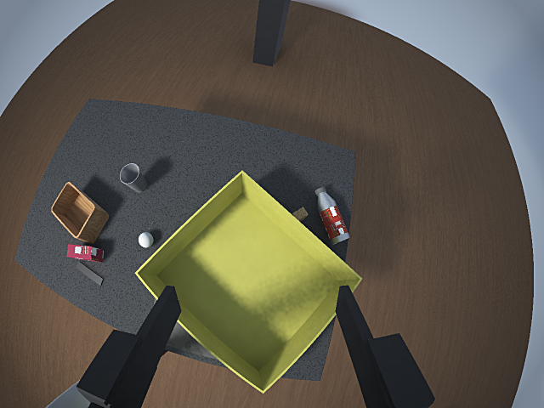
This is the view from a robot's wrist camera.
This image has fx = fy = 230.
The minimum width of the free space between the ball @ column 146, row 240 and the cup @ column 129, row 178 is 12.2 centimetres.
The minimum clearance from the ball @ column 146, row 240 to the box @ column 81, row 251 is 13.0 centimetres.
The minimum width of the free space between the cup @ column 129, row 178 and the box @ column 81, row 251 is 18.7 centimetres.
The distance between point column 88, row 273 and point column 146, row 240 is 22.7 centimetres.
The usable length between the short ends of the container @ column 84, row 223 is 15.1 centimetres.
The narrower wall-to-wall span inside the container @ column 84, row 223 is 9.7 centimetres.
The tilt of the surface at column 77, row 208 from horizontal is 0°.
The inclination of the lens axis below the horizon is 69°.
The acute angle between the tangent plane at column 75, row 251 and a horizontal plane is 0°.
